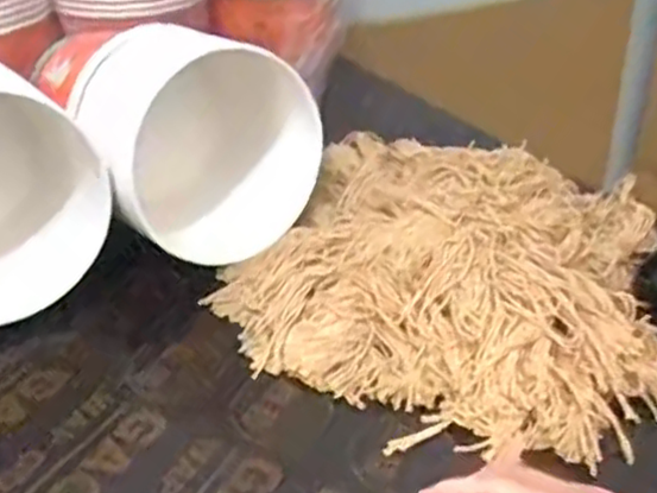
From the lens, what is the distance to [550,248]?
1.832 ft

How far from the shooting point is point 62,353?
0.543 meters

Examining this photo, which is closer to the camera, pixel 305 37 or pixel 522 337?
pixel 522 337

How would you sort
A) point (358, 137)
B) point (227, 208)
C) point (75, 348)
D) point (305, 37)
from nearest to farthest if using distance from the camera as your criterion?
1. point (75, 348)
2. point (227, 208)
3. point (358, 137)
4. point (305, 37)

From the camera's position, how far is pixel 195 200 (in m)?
0.762

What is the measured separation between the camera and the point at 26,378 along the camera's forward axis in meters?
0.527

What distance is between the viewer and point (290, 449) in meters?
0.475

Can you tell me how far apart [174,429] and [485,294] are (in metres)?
0.216

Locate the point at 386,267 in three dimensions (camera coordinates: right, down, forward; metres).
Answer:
(0.040, 0.015, 0.554)

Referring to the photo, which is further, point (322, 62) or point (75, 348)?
point (322, 62)

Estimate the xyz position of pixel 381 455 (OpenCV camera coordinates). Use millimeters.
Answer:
(31, 122, 467)

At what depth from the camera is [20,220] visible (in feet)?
2.093

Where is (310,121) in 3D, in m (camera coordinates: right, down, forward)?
(-0.014, -0.096, 0.616)

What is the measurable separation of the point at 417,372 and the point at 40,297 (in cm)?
26.3

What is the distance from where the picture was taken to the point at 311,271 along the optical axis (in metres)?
0.575

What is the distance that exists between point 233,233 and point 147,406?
0.178m

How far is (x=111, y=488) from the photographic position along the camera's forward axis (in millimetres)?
439

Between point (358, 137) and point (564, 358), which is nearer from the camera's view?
point (564, 358)

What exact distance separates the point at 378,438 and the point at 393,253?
141 millimetres

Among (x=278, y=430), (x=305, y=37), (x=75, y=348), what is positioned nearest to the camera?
(x=278, y=430)

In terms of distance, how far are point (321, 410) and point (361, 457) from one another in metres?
0.048

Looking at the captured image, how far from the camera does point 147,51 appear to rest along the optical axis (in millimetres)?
596

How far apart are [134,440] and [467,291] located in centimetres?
23.1
